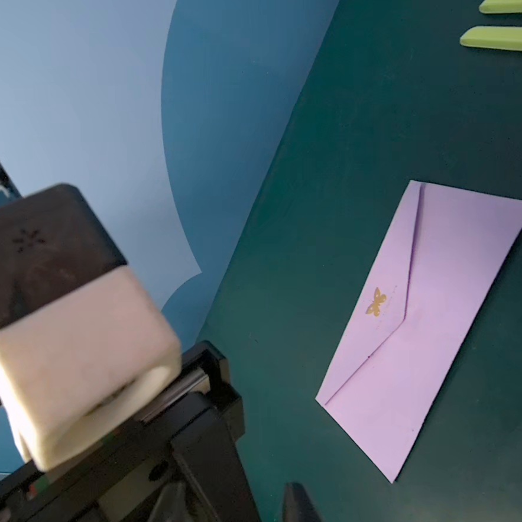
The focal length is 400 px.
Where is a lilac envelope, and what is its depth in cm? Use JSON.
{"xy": [452, 232], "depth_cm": 32.4}
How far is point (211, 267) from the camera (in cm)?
66.2
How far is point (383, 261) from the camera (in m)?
0.377
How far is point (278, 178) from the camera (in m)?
0.585
